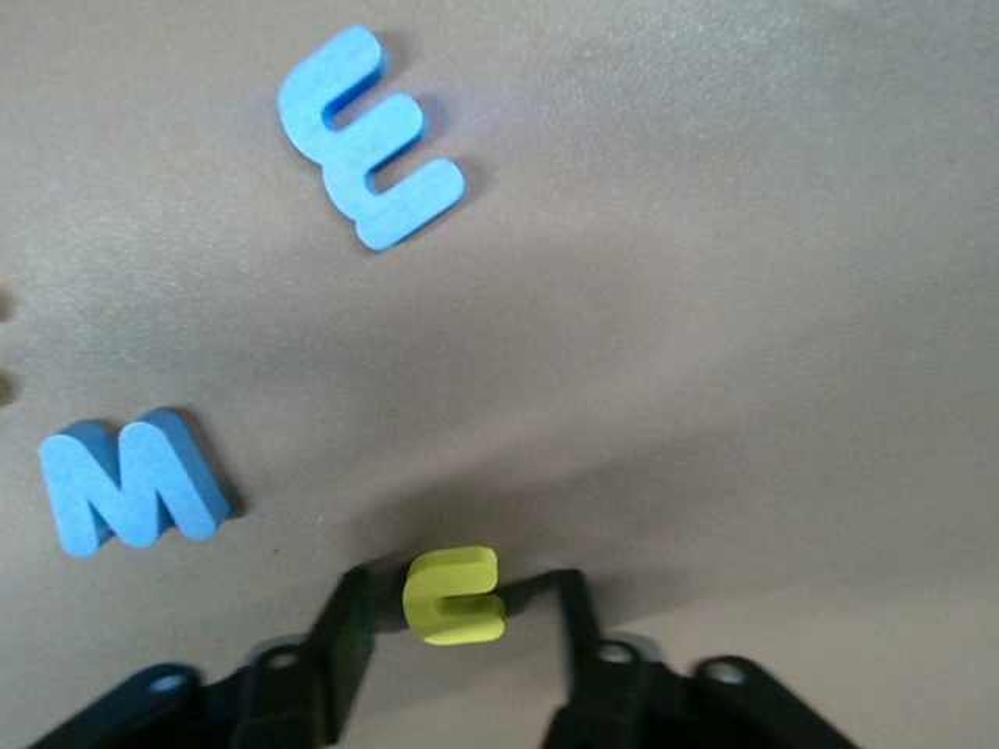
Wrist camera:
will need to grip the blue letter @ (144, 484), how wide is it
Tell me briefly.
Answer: The blue letter @ (144, 484) is roughly 3.6 centimeters across.
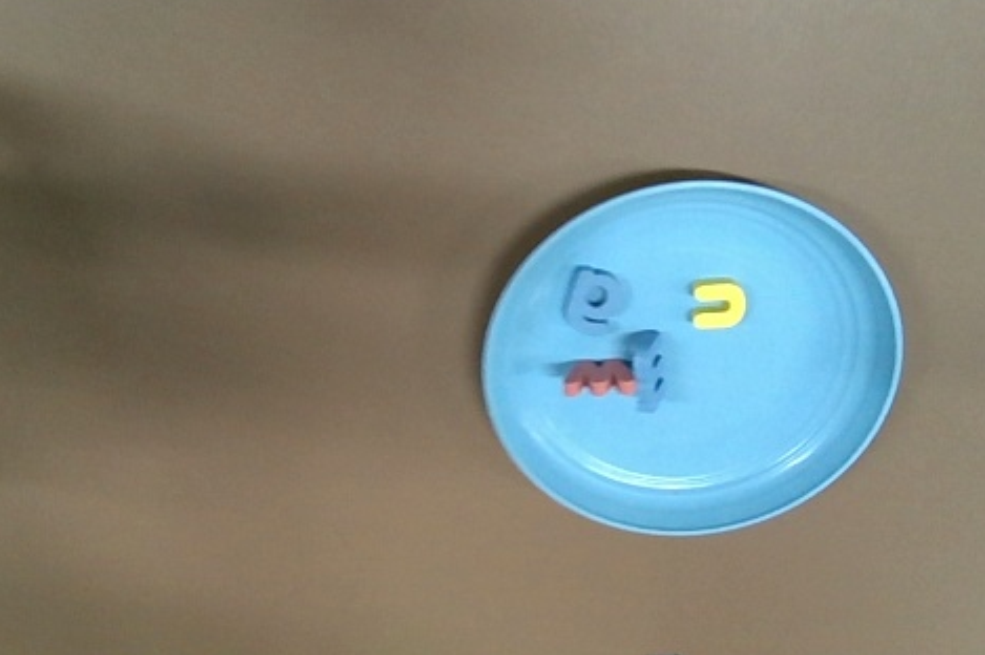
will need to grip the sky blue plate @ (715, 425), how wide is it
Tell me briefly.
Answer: The sky blue plate @ (715, 425) is roughly 19.7 centimeters across.
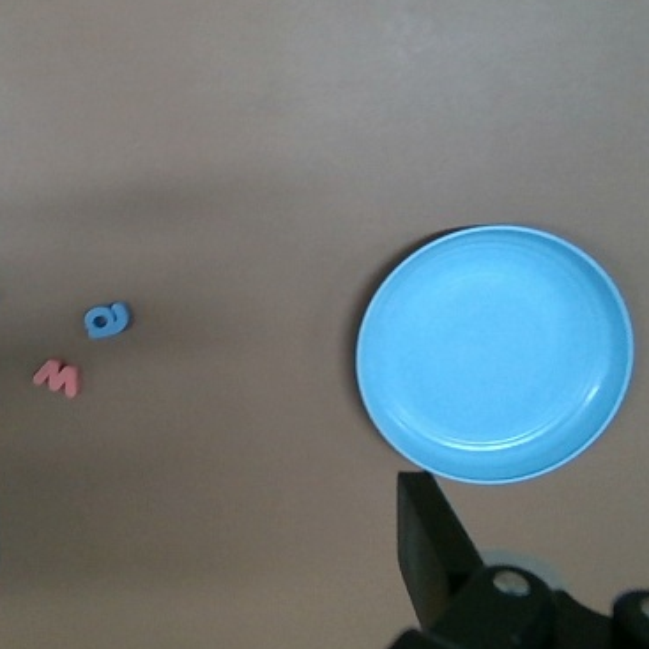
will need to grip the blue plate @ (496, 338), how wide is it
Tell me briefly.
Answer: The blue plate @ (496, 338) is roughly 19.7 centimeters across.
